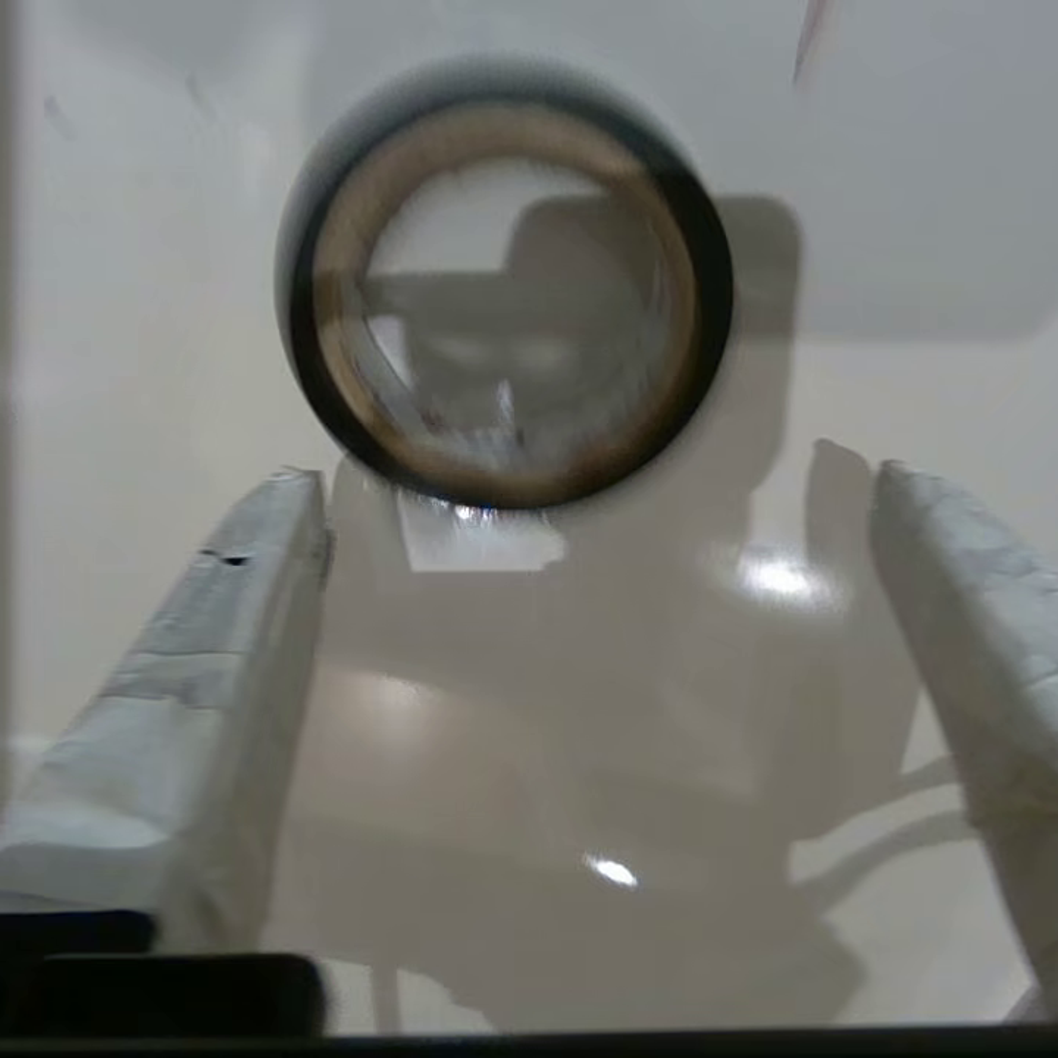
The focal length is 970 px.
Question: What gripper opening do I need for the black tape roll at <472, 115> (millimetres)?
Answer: The black tape roll at <472, 115>: about 68 millimetres.

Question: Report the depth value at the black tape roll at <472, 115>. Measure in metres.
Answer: About 0.141 metres from the camera.

